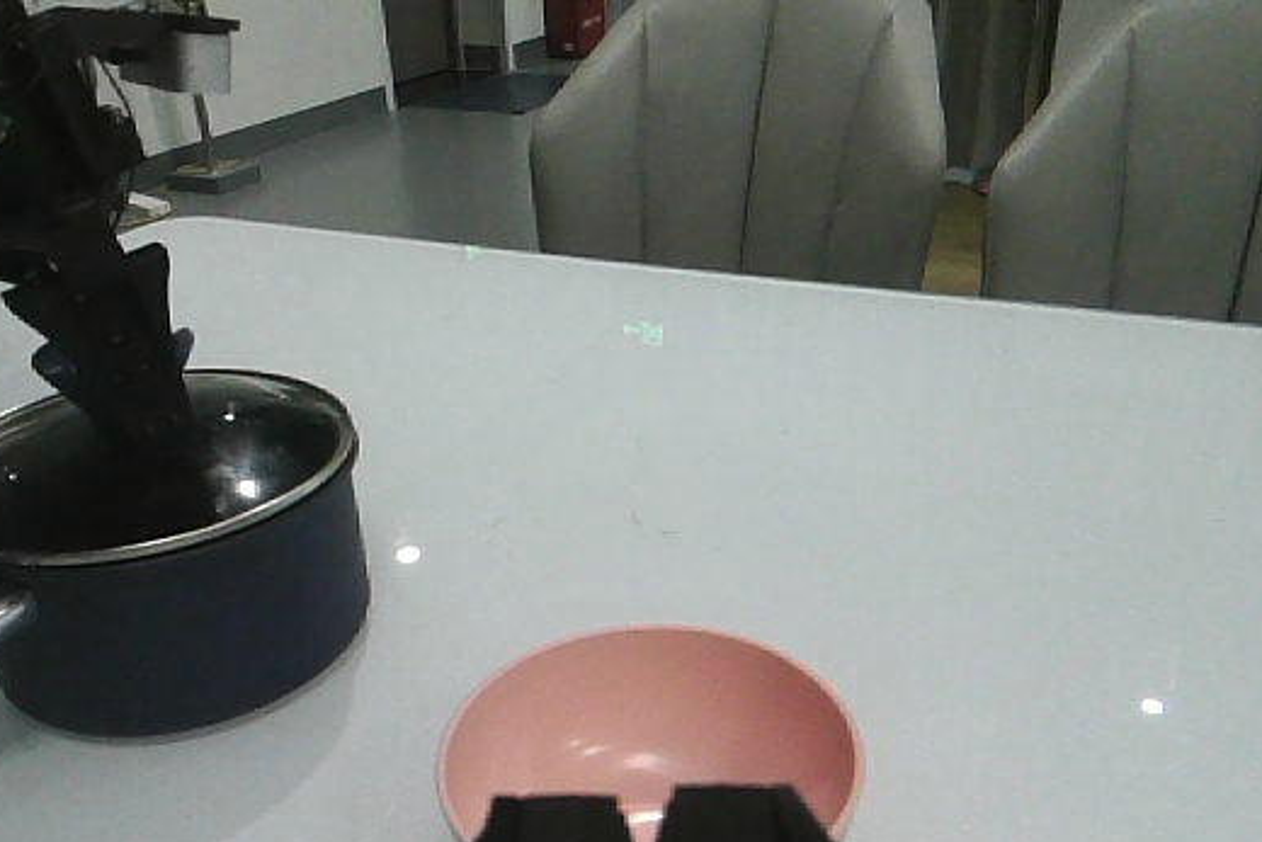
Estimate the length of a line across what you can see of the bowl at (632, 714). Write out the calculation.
True size ≈ 13.2 cm
Edge pixels: (442, 748), (860, 748)
Apparent size = 860 - 442 = 418 px
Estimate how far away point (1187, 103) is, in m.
1.174
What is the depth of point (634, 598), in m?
0.558
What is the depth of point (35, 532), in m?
0.445
